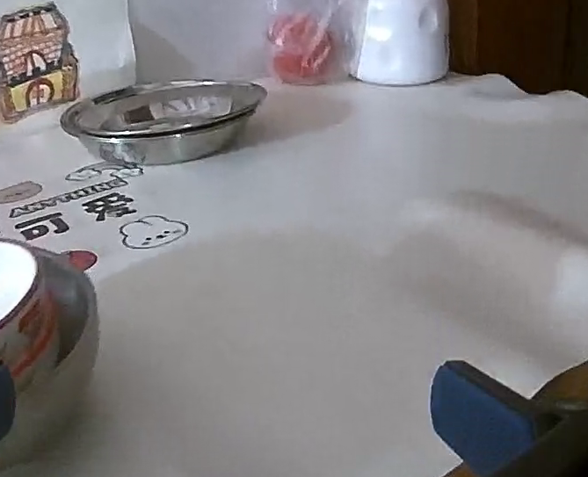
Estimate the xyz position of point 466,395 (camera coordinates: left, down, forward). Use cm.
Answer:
(-3.2, 2.9, 11.6)

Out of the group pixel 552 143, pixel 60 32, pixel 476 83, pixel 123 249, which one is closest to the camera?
pixel 123 249

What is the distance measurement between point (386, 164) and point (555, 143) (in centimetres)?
14.7

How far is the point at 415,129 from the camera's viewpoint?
53.7 centimetres

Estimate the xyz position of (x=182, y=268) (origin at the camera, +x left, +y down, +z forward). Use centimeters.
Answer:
(6.0, 1.6, 35.1)

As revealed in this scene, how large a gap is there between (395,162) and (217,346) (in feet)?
0.79

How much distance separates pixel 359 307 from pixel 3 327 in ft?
0.57

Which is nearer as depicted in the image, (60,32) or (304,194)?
(304,194)

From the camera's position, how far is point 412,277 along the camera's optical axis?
13.24 inches

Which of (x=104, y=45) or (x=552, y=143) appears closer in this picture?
(x=552, y=143)

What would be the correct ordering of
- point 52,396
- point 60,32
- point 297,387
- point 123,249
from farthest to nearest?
1. point 60,32
2. point 123,249
3. point 297,387
4. point 52,396

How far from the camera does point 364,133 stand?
0.53m

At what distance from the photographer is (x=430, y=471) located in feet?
0.72

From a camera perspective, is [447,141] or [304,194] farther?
[447,141]

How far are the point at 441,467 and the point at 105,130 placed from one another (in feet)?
1.28

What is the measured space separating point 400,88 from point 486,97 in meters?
0.09

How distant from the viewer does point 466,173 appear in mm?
453

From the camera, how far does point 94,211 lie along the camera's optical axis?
1.361 feet

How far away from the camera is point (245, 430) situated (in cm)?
24.1

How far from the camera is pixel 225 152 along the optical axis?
0.51m

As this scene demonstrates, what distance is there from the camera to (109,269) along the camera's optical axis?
0.35 meters

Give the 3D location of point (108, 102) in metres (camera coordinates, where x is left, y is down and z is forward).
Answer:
(0.163, -0.121, 0.552)

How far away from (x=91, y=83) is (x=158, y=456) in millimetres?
449
